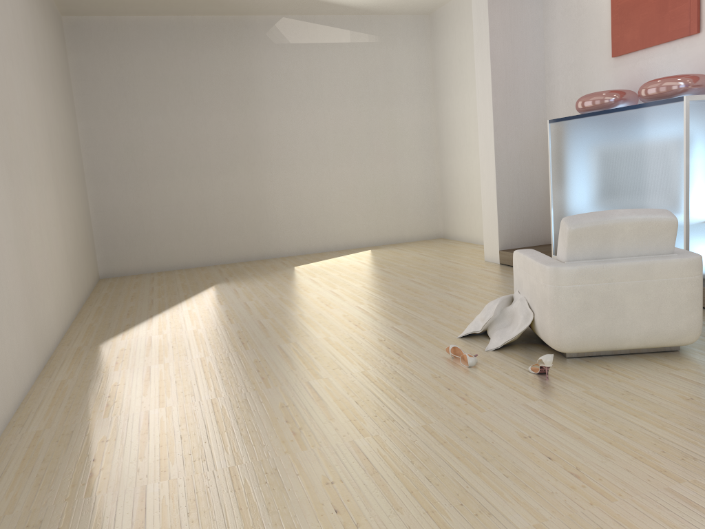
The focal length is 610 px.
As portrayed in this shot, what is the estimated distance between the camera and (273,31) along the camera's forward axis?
903 centimetres

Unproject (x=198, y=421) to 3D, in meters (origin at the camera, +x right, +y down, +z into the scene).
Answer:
(-0.79, 0.81, 3.15)

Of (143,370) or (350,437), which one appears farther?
(143,370)

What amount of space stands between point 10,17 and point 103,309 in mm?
2893

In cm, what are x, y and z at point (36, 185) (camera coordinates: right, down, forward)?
(-257, -64, 495)

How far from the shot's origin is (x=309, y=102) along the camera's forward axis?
9.31 meters

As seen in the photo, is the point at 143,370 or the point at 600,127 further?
the point at 600,127

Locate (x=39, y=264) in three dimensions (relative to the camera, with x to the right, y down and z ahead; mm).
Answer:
(-2407, -3, 4696)

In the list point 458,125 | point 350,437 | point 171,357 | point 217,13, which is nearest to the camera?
point 350,437

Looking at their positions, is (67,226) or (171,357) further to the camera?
(67,226)

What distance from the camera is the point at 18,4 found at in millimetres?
5174

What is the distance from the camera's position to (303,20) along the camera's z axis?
9137mm

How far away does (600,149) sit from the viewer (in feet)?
17.7

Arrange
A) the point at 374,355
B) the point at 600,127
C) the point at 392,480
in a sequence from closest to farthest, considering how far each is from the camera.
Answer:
1. the point at 392,480
2. the point at 374,355
3. the point at 600,127

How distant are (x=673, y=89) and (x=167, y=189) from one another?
6602 mm

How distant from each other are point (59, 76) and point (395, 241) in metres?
5.34

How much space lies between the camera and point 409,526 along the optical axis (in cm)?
207

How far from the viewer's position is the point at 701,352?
3.57 meters

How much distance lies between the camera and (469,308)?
5128mm

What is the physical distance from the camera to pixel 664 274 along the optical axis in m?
3.45

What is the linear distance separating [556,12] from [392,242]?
436 cm

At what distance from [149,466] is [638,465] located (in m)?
2.02

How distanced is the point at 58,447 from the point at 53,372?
1.45 metres
